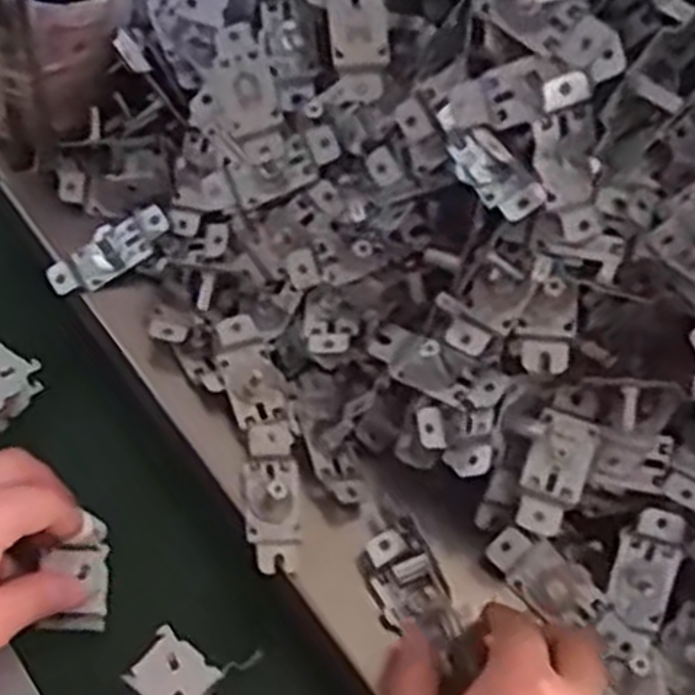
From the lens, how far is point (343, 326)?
1.565 ft

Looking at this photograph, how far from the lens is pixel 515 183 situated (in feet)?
1.429

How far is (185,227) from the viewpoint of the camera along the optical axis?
51.6cm

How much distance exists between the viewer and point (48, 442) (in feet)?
1.930

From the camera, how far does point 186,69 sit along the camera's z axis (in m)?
0.531

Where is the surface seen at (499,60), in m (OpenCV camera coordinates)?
(0.059, -0.113, 0.432)

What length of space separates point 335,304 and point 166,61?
0.158 m

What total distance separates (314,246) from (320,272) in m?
0.015

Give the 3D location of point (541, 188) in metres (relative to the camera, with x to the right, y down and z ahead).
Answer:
(0.075, -0.062, 0.426)

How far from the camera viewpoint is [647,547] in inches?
17.91

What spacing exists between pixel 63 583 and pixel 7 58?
24.6 centimetres

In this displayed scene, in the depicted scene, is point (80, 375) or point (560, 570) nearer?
point (560, 570)

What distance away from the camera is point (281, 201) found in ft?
1.627

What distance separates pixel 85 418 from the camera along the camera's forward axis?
0.591m

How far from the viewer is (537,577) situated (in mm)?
462

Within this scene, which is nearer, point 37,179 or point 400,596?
point 400,596

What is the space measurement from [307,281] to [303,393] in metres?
0.052

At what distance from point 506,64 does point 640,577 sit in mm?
218

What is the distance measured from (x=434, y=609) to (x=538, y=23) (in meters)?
0.240

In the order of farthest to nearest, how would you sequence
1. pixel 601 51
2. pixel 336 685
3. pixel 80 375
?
pixel 80 375
pixel 336 685
pixel 601 51

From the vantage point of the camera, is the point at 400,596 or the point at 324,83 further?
the point at 324,83

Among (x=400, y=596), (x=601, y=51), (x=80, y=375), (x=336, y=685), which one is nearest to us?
(x=601, y=51)

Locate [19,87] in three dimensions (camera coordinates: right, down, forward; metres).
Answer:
(-0.159, -0.126, 0.502)
